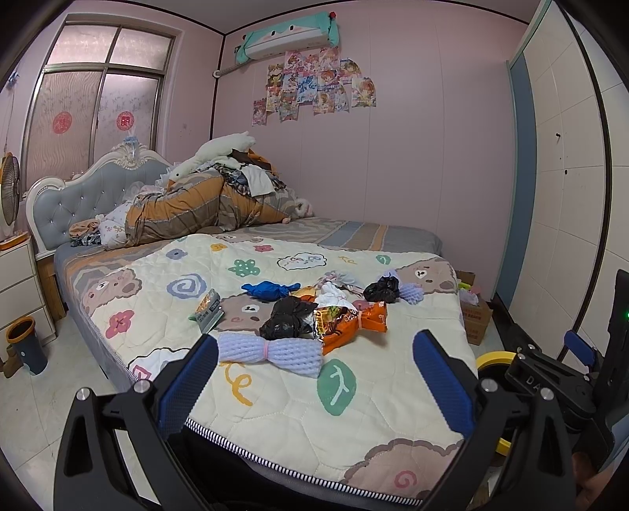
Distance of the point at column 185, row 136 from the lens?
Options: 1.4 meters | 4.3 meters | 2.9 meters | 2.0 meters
2.0 meters
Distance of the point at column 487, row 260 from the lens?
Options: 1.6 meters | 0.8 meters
1.6 meters
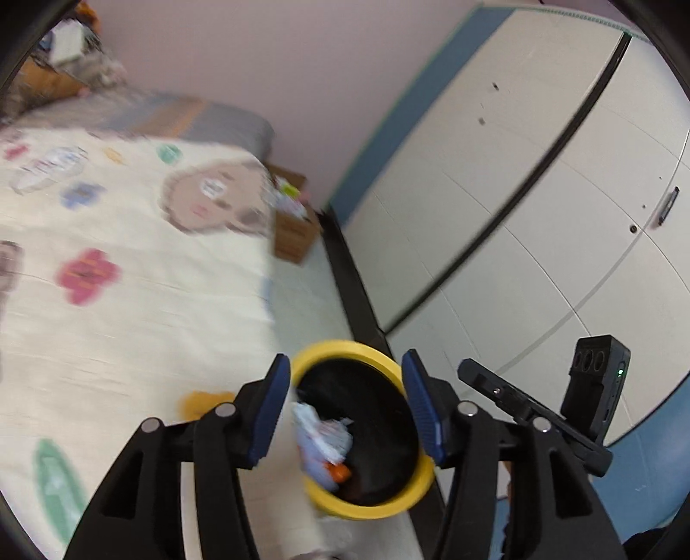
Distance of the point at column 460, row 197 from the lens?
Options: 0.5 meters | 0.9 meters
0.9 meters
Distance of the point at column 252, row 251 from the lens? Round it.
0.3 meters
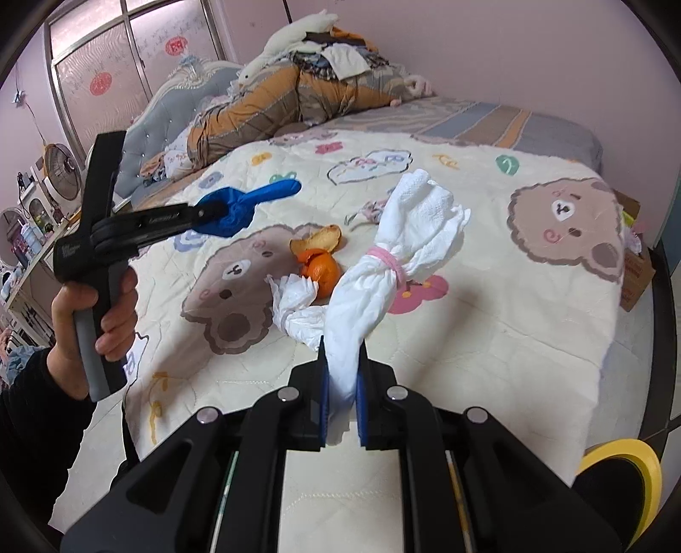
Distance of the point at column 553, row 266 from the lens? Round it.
0.2 meters
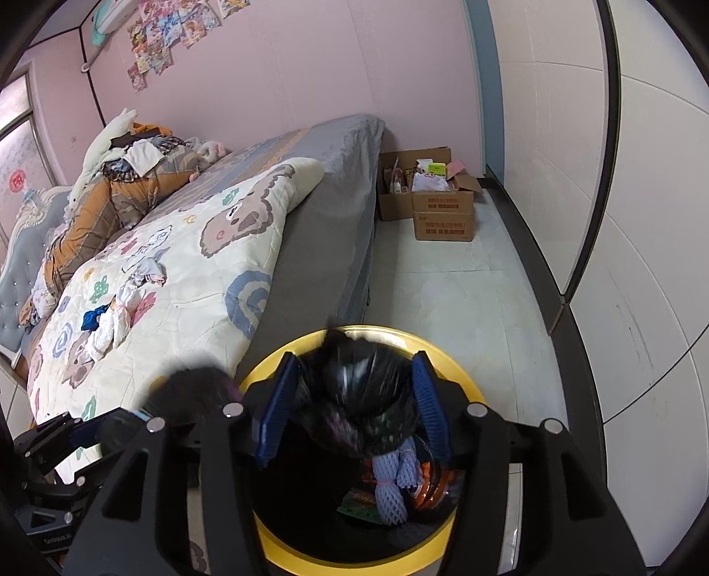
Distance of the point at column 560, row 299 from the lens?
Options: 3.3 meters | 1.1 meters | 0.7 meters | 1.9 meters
0.7 meters
